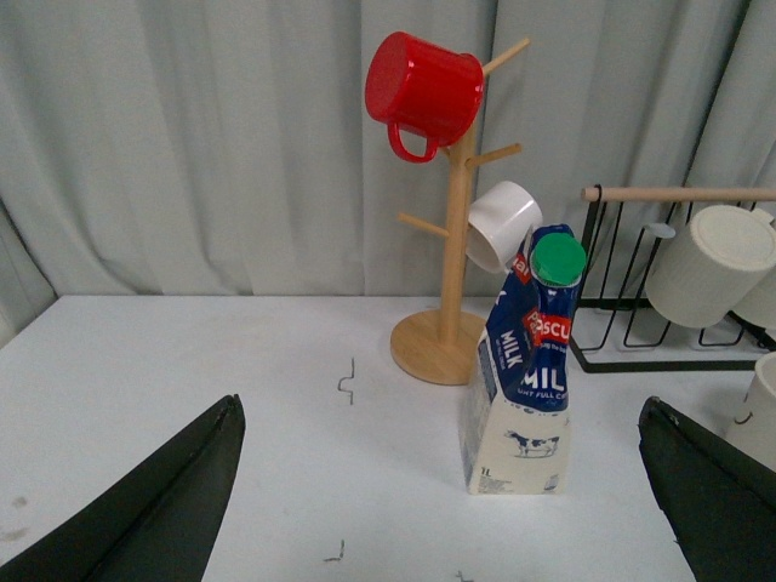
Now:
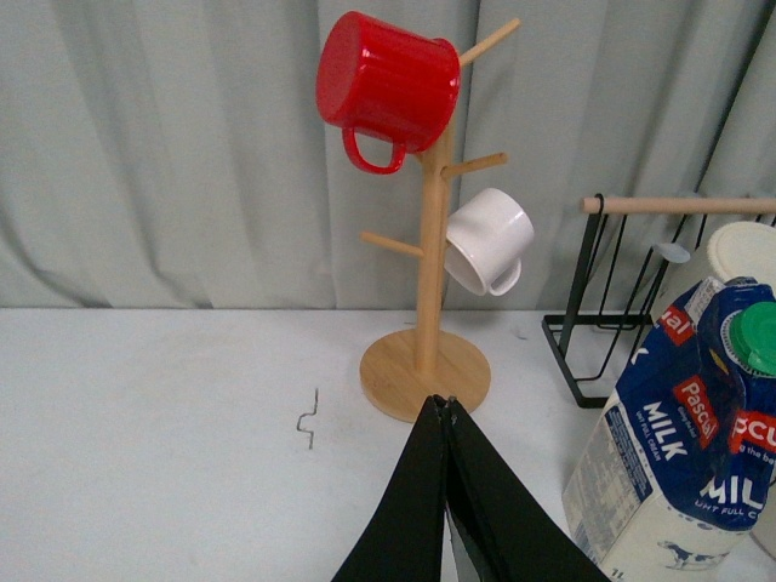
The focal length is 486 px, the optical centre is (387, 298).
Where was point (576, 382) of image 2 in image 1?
[581, 351]
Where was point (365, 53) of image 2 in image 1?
[410, 65]
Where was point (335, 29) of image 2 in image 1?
[383, 46]
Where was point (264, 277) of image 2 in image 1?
[303, 264]
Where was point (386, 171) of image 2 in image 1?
[422, 160]
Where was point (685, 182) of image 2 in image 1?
[673, 177]
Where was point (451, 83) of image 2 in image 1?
[476, 88]
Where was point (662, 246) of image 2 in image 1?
[652, 226]
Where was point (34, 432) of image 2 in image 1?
[110, 392]
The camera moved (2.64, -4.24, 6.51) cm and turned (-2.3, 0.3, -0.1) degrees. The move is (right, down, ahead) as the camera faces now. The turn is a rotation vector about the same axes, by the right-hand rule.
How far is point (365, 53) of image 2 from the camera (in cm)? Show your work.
Same point in image 1: (410, 65)
Lens distortion: small
Without the rotation = (410, 65) rotated by (2.3, -0.3, 0.1) degrees = (408, 41)
Shift in x = 408 - 365 = 43 px
Pixels from centre = 408 - 387 = 21 px
Depth = (focal length × move right - pixels from centre × move ahead) / shift = (486 × 2.64 - 21 × 6.51) / 43 = (1283.04 - 136.71) / 43 = 1146.33 / 43 = 26.7 cm
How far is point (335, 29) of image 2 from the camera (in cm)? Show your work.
Same point in image 1: (383, 46)
Lens distortion: small
Without the rotation = (383, 46) rotated by (2.3, -0.3, 0.1) degrees = (381, 21)
Shift in x = 381 - 335 = 46 px
Pixels from centre = 381 - 387 = -6 px
Depth = (focal length × move right - pixels from centre × move ahead) / shift = (486 × 2.64 - (-6) × 6.51) / 46 = (1283.04 - (-39.06)) / 46 = 1322.1 / 46 = 28.7 cm
